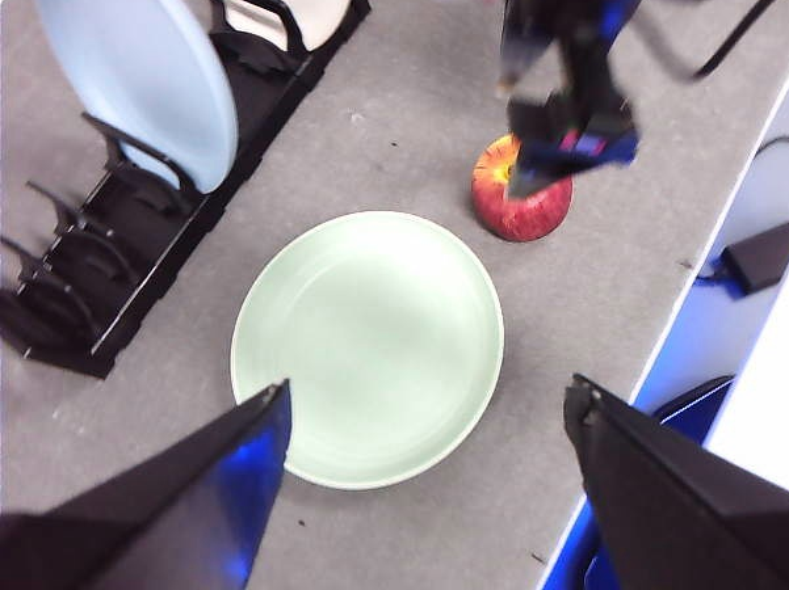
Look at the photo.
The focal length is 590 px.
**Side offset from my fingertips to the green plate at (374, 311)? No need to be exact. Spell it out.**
Four centimetres left

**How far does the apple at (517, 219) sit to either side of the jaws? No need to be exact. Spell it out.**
Six centimetres right

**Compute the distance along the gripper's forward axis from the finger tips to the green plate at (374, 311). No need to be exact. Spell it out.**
Twenty-nine centimetres

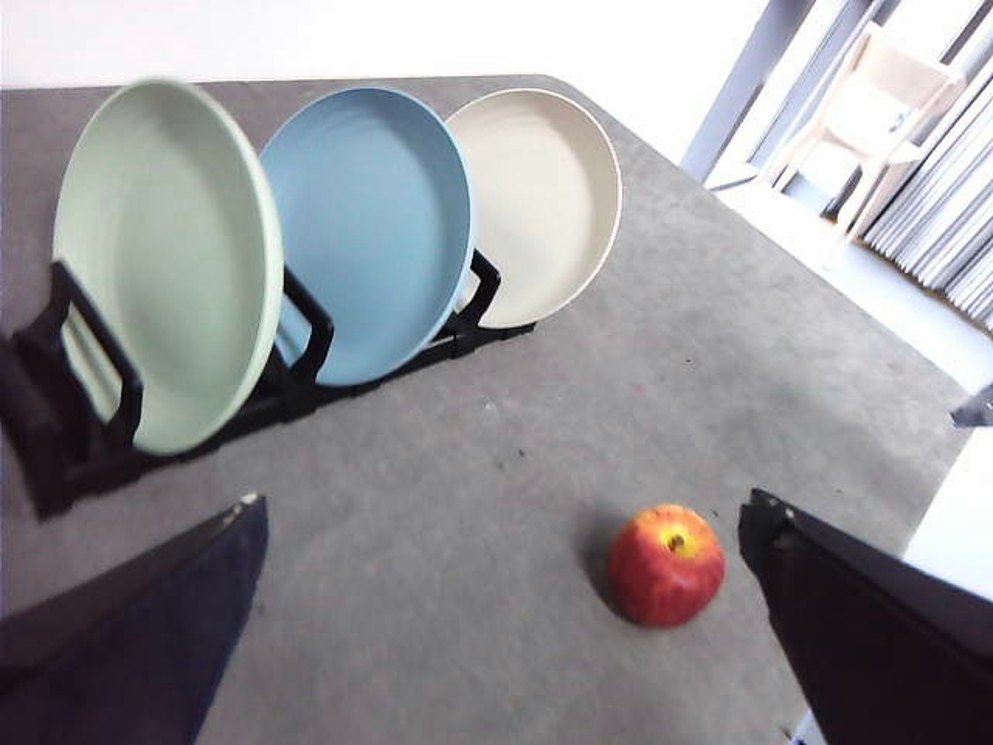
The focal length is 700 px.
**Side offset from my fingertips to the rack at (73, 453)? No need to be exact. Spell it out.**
Twenty-four centimetres left

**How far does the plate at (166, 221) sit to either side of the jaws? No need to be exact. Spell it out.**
Twenty centimetres left

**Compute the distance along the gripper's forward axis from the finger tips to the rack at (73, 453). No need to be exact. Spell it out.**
Twenty-three centimetres

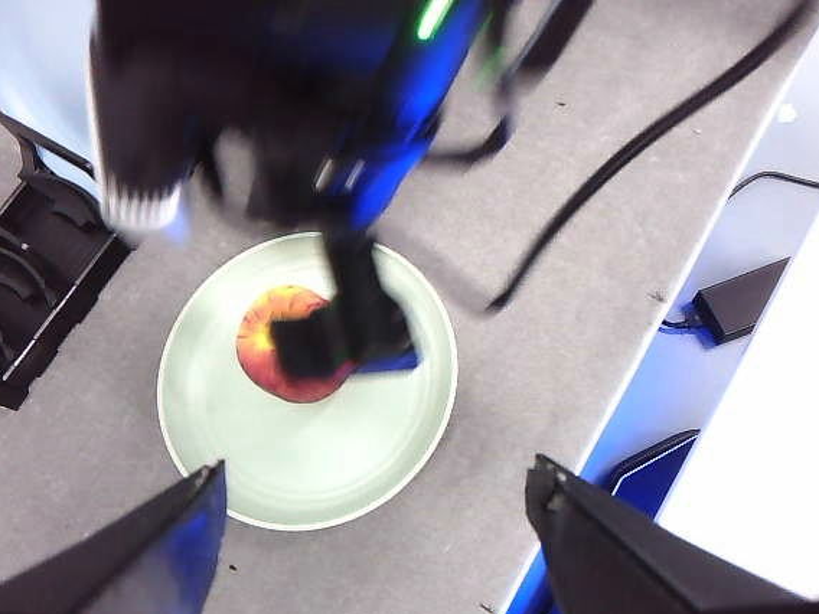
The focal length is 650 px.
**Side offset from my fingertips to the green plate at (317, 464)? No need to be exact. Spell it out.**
Four centimetres left

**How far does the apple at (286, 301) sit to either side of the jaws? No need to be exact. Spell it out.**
Five centimetres left

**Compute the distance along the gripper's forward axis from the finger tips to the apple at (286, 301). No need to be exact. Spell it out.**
Twenty-five centimetres

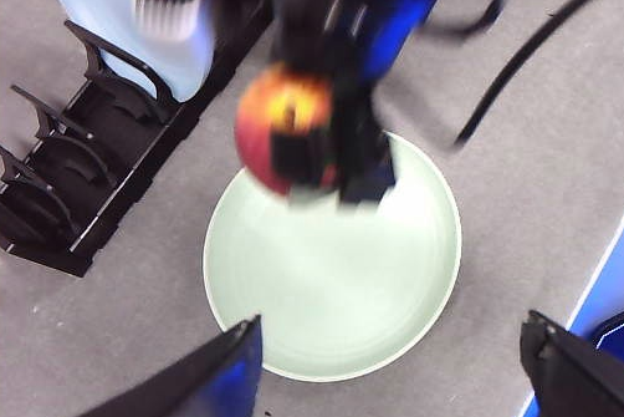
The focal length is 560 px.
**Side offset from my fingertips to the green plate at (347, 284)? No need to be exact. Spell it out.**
Three centimetres left

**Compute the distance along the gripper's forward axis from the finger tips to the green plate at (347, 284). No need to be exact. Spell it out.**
Twenty-seven centimetres

